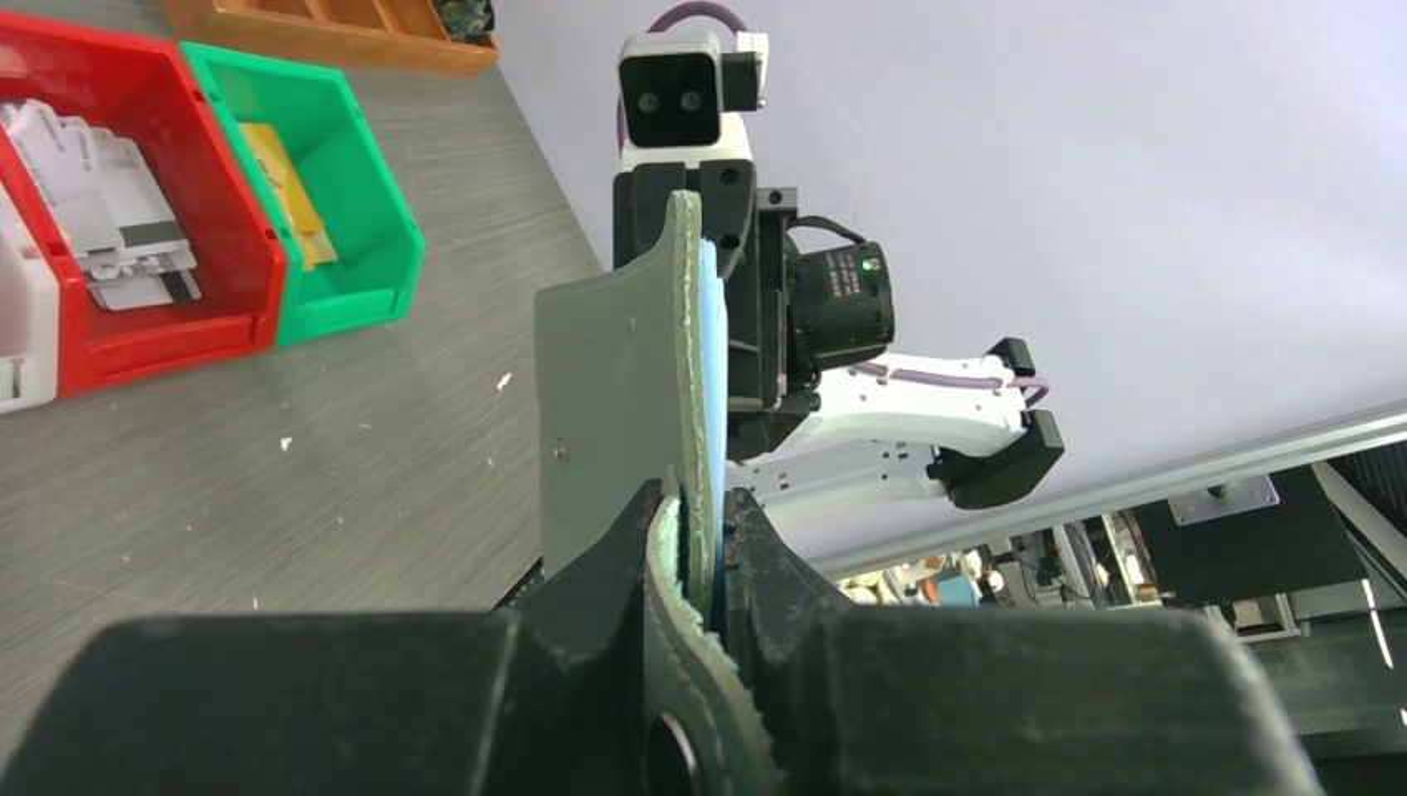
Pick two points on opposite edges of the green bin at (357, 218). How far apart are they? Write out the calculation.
Physical size ~ 18.5 cm
Opposite edges: (276, 60), (361, 327)
Apparent size = sqrt((361 - 276)**2 + (327 - 60)**2) = 280 px
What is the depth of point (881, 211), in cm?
82.9
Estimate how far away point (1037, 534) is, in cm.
104.9
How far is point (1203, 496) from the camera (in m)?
0.934
